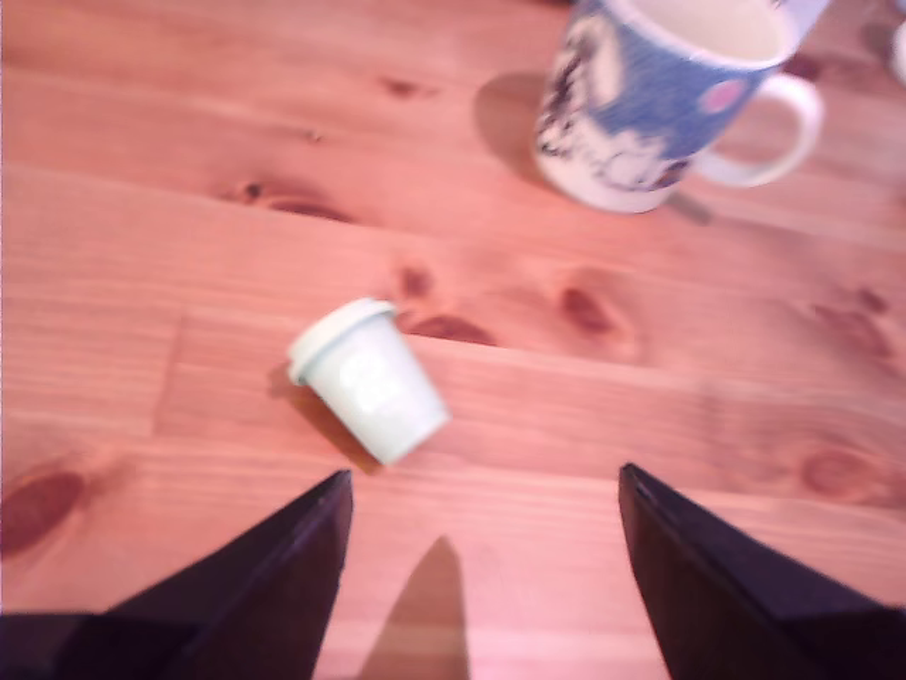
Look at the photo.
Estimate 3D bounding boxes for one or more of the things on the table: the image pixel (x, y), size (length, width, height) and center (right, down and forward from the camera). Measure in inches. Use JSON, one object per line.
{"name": "small white cup", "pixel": [356, 359], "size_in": [1.6, 1.2, 1.3], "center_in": [-1.0, 0.6, 7.4]}

